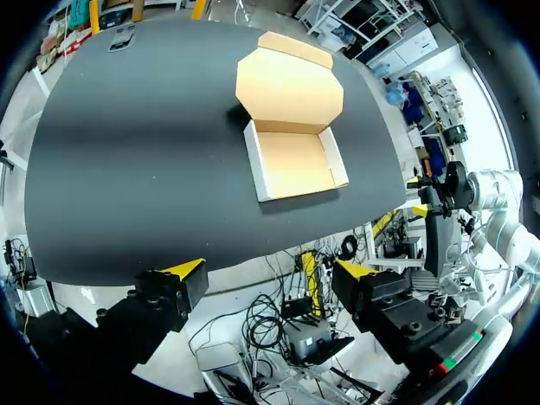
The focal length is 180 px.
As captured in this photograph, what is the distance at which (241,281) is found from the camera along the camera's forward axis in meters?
0.976

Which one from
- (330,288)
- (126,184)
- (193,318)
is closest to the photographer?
(126,184)

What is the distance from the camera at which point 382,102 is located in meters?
2.562

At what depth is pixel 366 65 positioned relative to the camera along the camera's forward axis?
2703 millimetres

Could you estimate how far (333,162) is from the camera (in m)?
0.385

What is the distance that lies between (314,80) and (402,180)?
1.889 feet

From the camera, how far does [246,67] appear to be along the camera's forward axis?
23.7cm

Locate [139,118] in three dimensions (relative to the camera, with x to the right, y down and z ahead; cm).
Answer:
(-23.3, -14.8, 23.9)

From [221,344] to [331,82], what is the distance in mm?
1224

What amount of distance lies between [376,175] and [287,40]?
18.10 inches

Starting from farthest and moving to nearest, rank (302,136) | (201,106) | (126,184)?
(302,136), (201,106), (126,184)

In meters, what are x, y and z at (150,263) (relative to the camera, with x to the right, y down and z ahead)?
(-0.181, 0.094, 0.223)

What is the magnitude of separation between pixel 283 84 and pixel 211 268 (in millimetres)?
342

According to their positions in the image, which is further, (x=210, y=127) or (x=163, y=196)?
(x=210, y=127)

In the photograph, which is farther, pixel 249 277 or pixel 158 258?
pixel 249 277

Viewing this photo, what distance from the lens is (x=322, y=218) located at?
0.374 m

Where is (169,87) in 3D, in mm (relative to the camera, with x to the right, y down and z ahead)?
(-200, -225, 268)

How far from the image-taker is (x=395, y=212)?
192.4 cm

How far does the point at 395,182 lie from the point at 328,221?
408 mm

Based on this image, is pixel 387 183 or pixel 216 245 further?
pixel 387 183

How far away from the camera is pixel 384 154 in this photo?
56.2 cm

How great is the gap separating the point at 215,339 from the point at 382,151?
3.977 ft

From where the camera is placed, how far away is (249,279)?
99.6 centimetres
